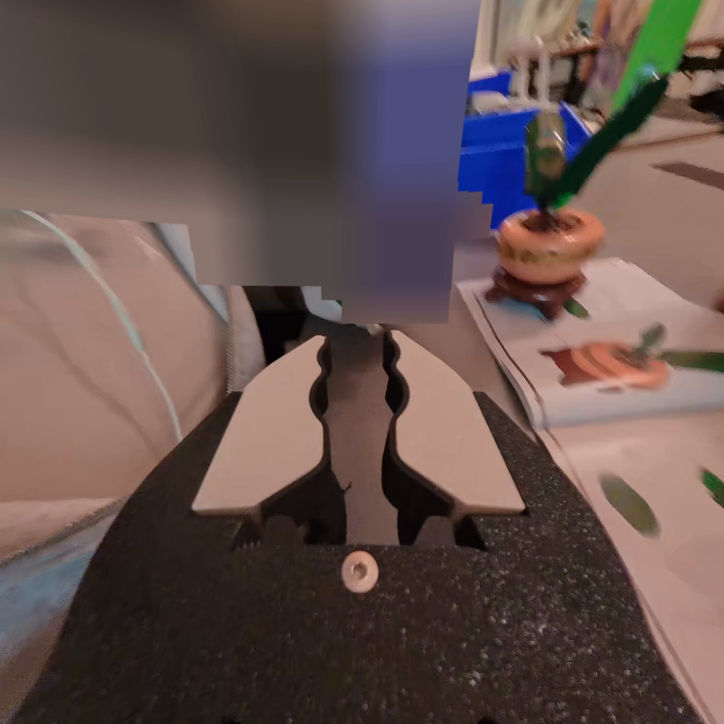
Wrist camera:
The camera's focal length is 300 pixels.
Prompt: Which one is farther, camera-wise: the spot at (588, 197) or the spot at (37, 267)?
a) the spot at (37, 267)
b) the spot at (588, 197)
Response: b) the spot at (588, 197)

Prompt: What distance is there between the spot at (588, 197) and the spot at (629, 429)?
a) 28.7 in
b) 17.3 in
Response: b) 17.3 in

Prompt: Tell me the distance between the camera and the spot at (629, 429).
a) 15.5 in
b) 7.6 in
Response: b) 7.6 in

Prompt: Along the viewing direction, how far away is the spot at (265, 524)?
a) 2.5 in
b) 4.8 in
Response: a) 2.5 in

Prompt: From the camera, how far is the spot at (524, 224)?
a) 10.8 in
b) 20.4 in
Response: a) 10.8 in

Prompt: If I drew a straight line from the spot at (265, 524) to the spot at (524, 224), how long would it be?
a) 12.3 in
b) 6.3 in
Response: a) 12.3 in

Prompt: The spot at (701, 676) from the spot at (37, 267), distance?
a) 24.9 in
b) 13.3 in
Response: b) 13.3 in

